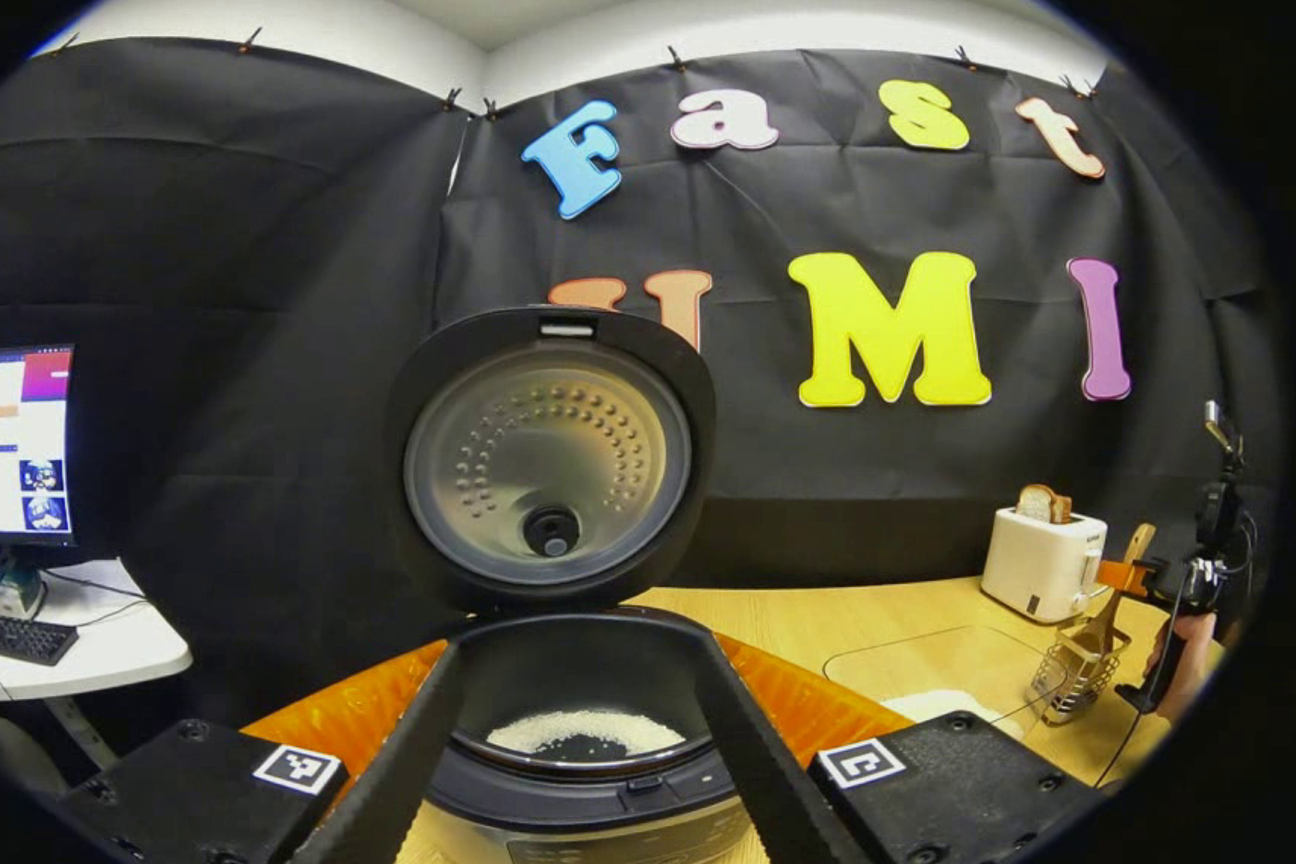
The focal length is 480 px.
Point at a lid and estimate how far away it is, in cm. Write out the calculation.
Position in the image: (551, 407)
Edges: (392, 470), (710, 443)
Size in pixels = √((710 − 392)² + (470 − 443)²) = 319 px
Physical size ≈ 20.8 cm
Depth = focal length × physical size / size in pixels = 480 × 20.8 / 319 = 31.3 cm
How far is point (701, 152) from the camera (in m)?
0.752
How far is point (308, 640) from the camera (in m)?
0.781
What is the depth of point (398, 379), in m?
0.245
